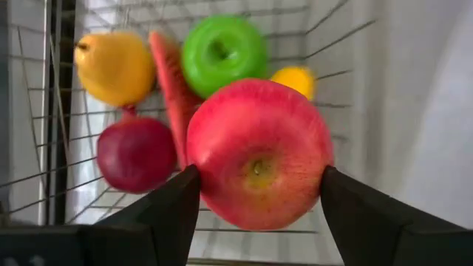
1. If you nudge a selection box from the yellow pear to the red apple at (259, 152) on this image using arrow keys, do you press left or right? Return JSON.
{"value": "right"}
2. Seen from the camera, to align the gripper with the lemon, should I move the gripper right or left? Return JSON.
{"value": "right"}
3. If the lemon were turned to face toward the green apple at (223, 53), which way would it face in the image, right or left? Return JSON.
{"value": "left"}
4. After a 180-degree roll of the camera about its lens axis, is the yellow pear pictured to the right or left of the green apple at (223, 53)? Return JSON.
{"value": "right"}
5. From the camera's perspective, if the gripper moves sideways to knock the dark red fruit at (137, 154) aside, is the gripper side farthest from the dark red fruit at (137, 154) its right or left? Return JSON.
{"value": "right"}
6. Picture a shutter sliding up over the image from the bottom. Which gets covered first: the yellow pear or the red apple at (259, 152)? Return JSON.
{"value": "the red apple"}
